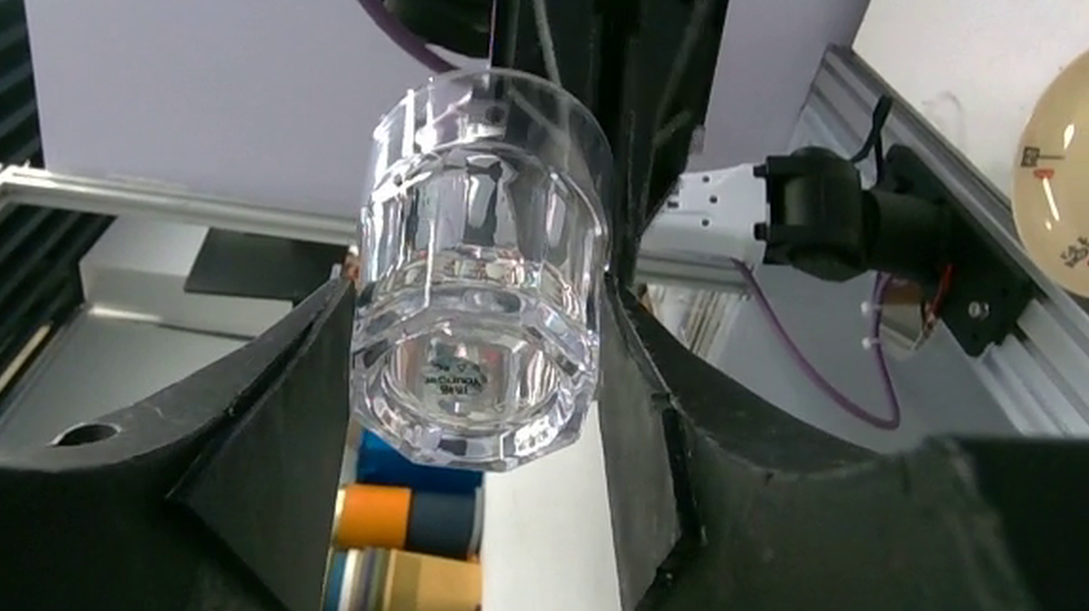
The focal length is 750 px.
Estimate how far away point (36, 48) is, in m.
0.806
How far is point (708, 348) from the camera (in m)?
1.037
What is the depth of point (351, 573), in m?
2.318
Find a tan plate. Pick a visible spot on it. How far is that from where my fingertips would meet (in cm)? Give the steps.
Where the fingertips would meet: pixel (477, 294), depth ≈ 14.9 cm
Tan plate: pixel (1055, 156), depth ≈ 46.5 cm
Ahead = object depth - fingertip depth = 46.5 - 14.9 = 31.6 cm
Right of the fingertips ≈ 35.3 cm
Down from the fingertips ≈ -4.7 cm
Straight-line distance = √(ahead² + right² + down²) = √(31.6² + 35.3² + (-4.7)²) = 47.6 cm
